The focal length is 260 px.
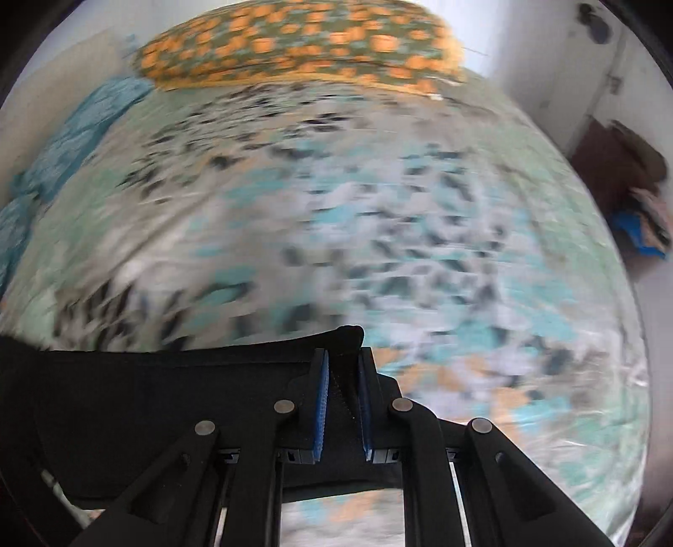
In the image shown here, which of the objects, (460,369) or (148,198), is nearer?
(460,369)

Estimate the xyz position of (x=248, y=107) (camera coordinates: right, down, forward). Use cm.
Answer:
(-19.8, -39.3, 43.2)

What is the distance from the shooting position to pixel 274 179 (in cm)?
30.6

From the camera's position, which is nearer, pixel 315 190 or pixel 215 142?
pixel 315 190

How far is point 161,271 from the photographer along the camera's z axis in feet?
0.803

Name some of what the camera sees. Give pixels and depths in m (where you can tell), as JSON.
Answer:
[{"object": "floral bedsheet", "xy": [420, 235], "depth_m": 0.265}, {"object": "orange patterned pillow", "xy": [294, 46]}]

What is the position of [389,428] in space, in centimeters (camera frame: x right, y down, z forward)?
(1.5, 4.2, 7.0)

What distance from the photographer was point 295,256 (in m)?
0.252

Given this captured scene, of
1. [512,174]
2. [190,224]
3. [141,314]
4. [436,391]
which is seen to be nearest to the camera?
[436,391]

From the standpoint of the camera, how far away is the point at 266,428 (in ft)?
0.211

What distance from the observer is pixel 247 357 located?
0.172 m

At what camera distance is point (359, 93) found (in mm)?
450

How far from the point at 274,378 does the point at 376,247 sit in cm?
16.2

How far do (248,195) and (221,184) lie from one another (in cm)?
5.6

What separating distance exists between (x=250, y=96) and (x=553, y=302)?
0.712 m

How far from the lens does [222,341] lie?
0.696 feet

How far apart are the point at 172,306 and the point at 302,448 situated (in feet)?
0.762

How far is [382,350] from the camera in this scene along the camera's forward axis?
21.1 cm
